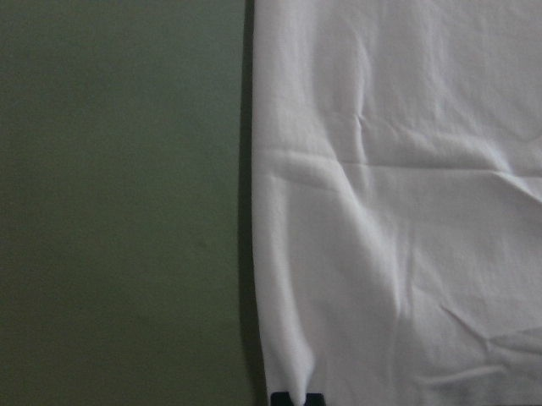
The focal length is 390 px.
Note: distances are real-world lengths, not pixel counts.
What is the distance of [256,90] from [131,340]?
0.11 meters

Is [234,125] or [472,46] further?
[472,46]

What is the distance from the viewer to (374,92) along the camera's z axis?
0.591 feet

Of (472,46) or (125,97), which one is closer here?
(125,97)

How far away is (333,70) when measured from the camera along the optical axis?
17.7 centimetres

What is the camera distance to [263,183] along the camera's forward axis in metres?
0.17

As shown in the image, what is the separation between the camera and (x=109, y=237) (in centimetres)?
15.2

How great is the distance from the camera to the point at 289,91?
17.2 cm

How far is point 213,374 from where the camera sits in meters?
0.16

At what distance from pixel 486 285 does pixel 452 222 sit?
0.107 ft

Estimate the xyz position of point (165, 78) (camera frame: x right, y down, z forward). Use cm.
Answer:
(-4.4, -5.2, 16.2)

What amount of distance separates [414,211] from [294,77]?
0.265 feet

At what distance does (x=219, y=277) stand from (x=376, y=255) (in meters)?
0.07

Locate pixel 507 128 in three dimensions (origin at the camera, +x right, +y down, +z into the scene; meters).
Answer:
(0.115, -0.037, 0.192)

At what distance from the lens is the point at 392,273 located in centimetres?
17.1

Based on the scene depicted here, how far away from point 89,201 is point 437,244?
14.9 centimetres

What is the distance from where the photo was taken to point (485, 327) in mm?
174

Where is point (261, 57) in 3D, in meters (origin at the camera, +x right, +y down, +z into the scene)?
(-0.004, -0.064, 0.171)

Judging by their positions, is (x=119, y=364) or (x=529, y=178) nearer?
(x=119, y=364)

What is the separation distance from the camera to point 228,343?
158mm

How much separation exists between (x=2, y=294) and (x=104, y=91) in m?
0.09
